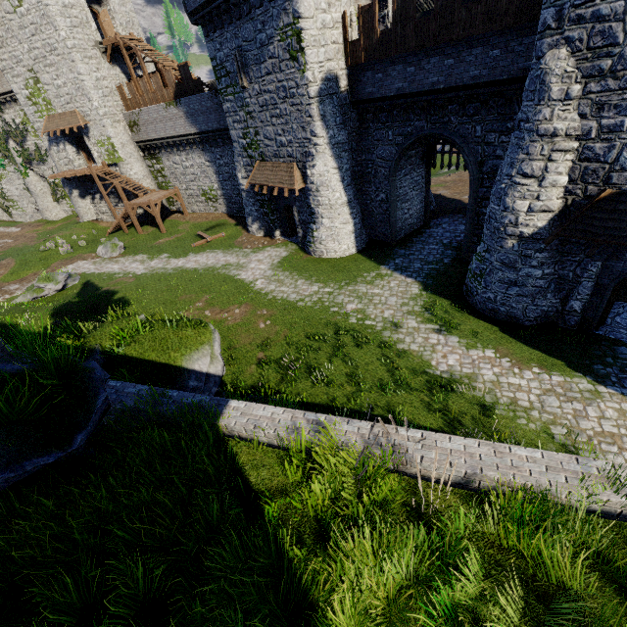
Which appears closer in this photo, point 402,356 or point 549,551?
point 549,551

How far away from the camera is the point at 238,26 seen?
17.8 meters

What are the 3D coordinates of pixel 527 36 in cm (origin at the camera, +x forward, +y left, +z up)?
(1150, -785, 1015)

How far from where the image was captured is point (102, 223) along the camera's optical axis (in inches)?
1439

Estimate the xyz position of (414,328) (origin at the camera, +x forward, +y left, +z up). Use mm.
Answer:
(13984, -4523, -677)

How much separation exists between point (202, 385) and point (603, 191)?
13.8 m

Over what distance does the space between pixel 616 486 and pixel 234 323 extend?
49.5 ft

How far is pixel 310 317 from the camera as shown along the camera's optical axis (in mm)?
15922

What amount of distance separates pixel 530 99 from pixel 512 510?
39.9 feet

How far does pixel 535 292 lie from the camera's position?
1252 centimetres

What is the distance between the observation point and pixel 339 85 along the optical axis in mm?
17125

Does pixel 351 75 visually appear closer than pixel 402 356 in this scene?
No

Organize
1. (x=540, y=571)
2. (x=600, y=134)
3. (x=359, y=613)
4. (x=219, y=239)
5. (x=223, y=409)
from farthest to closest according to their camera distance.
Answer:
(x=219, y=239), (x=600, y=134), (x=223, y=409), (x=540, y=571), (x=359, y=613)

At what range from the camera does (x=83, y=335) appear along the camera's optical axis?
10.9 metres

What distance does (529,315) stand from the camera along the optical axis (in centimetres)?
1291

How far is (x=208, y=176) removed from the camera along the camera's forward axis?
101 feet

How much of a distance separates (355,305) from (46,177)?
151 feet

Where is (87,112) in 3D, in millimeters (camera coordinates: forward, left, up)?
(29828, 21486, 19155)

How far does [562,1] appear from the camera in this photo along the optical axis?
869 centimetres

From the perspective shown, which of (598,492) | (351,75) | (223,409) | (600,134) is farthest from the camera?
(351,75)

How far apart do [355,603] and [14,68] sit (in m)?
46.6

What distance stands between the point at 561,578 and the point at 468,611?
1020 millimetres

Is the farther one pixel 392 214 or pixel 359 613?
pixel 392 214
